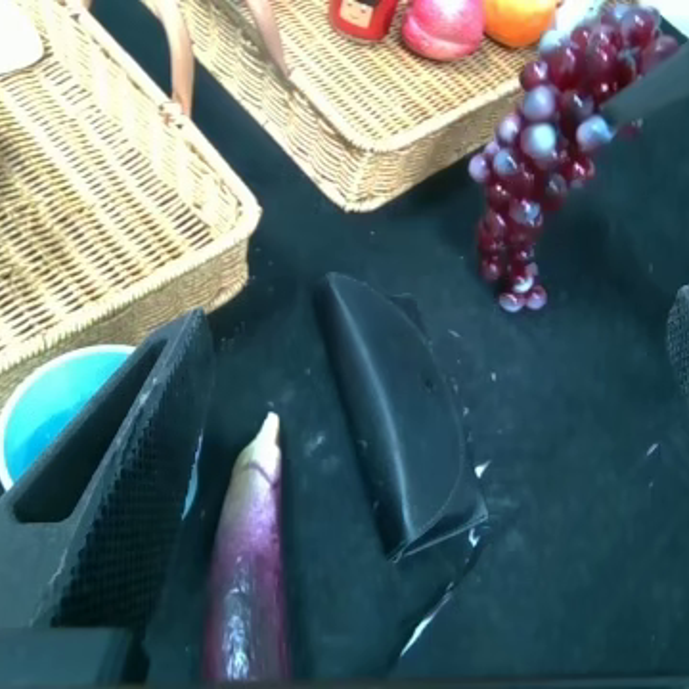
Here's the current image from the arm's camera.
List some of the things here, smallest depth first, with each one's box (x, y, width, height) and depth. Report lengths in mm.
1. purple eggplant: [203, 413, 88, 268], 282 mm
2. black plastic object: [316, 274, 170, 285], 345 mm
3. wicker basket: [182, 0, 350, 212], 507 mm

